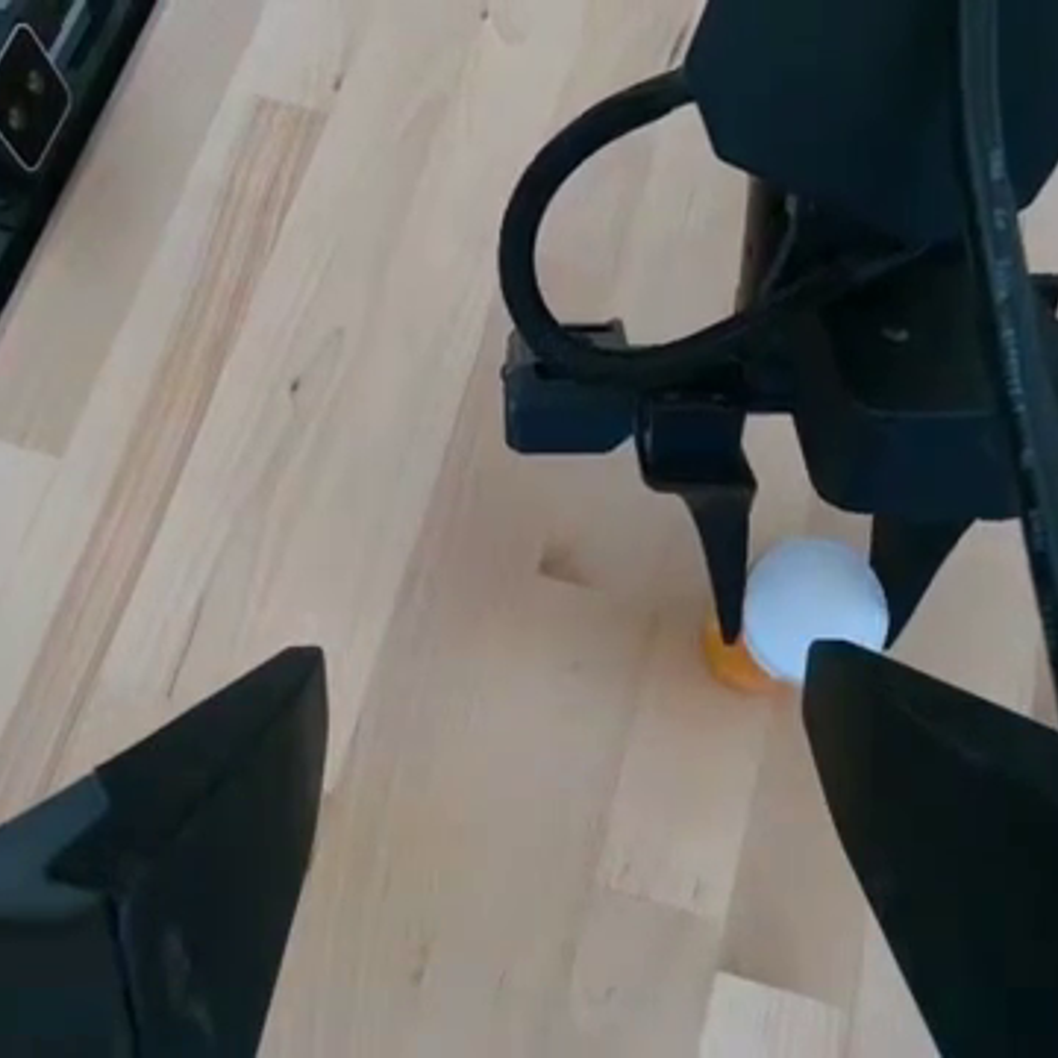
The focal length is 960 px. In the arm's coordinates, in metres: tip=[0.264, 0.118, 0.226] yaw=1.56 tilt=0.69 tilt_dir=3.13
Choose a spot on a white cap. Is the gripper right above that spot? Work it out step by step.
White cap: at (818, 598)
Where the gripper would land: (511, 805)
Offset right in the image ~ 0.089 m
Offset up in the image ~ 0.057 m
Image right, in the arm's axes = (cos(yaw), sin(yaw)) = (cos(1.56), sin(1.56)) = (0.011, 1.000)
Image up, in the arm's axes = (-sin(yaw), cos(yaw)) = (-1.000, 0.011)
Move = offset right * image right + offset up * image up = 0.089 * (0.011, 1.000) + 0.057 * (-1.000, 0.011) = (-0.056, 0.090) m
Target = tip + move = (0.264, 0.118) + (-0.056, 0.090) = (0.208, 0.208) m
Distance to move = sqrt((-0.056)**2 + 0.090**2) = 0.106 m
Lined up (within 0.02 m)? 0.106 >= 0.02, so no
